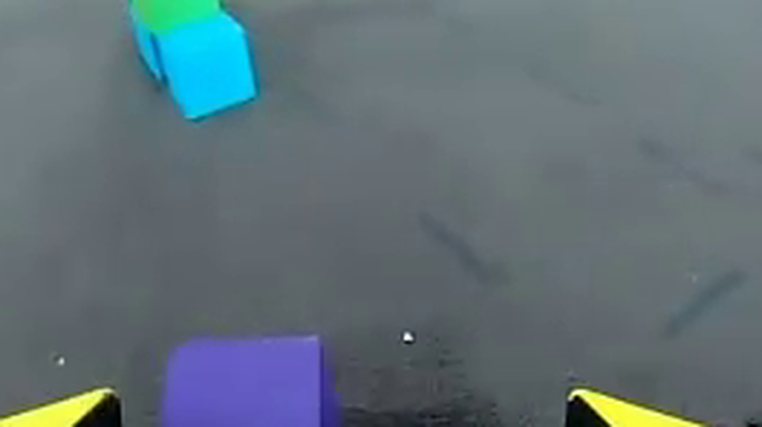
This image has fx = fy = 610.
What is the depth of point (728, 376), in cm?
12.4
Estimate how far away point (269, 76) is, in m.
0.25
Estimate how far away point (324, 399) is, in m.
0.11
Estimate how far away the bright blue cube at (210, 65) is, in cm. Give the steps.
Actual size ≈ 3.2 cm
Edges: (170, 79), (249, 52)
Size in pixels = √((249 − 170)² + (79 − 52)²) = 83 px
Distance = focal length × actual size ÷ size in pixels = 610 × 3.2 ÷ 83 = 23.5 cm
